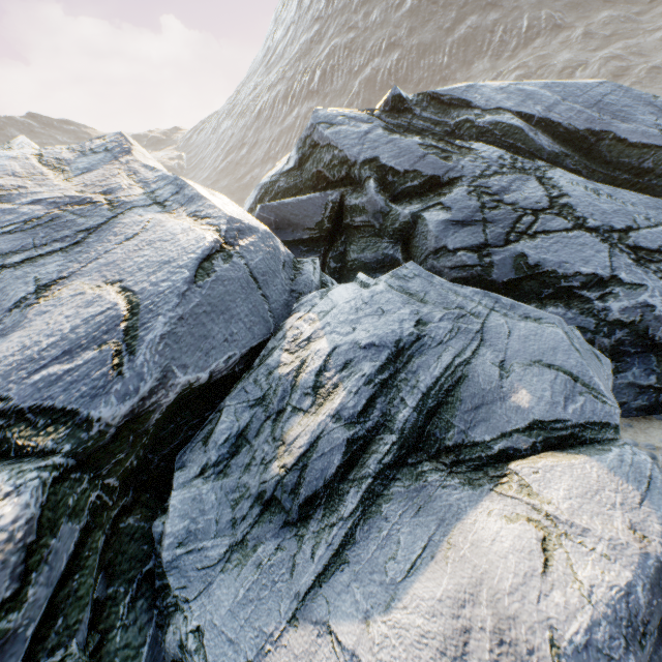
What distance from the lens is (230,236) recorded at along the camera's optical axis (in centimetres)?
641

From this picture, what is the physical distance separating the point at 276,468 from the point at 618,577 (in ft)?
11.4

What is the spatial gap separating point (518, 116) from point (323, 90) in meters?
76.7

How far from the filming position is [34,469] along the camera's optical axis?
3361 millimetres

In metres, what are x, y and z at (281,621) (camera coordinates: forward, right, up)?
(3.32, -0.49, -2.91)

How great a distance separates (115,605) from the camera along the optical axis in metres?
4.07

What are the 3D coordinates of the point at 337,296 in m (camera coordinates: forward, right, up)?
(6.44, 0.13, 0.67)

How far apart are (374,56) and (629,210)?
8042 centimetres

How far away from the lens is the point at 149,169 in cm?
842

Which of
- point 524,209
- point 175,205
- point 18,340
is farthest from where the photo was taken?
point 524,209

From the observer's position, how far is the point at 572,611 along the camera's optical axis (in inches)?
106

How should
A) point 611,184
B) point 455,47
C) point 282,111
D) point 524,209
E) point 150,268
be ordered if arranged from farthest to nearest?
point 282,111 → point 455,47 → point 611,184 → point 524,209 → point 150,268

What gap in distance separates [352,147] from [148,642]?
1157 cm

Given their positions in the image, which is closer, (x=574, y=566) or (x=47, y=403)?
(x=574, y=566)

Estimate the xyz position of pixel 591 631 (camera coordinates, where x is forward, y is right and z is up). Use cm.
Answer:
(260, 204, -236)

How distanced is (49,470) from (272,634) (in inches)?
109

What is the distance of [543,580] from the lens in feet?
9.55

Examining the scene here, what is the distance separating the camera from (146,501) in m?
4.91

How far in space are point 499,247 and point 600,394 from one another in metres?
4.41

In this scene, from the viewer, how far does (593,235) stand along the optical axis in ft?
24.4

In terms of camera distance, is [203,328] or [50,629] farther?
[203,328]

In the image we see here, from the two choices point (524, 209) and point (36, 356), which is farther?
point (524, 209)

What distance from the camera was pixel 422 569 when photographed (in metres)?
3.27
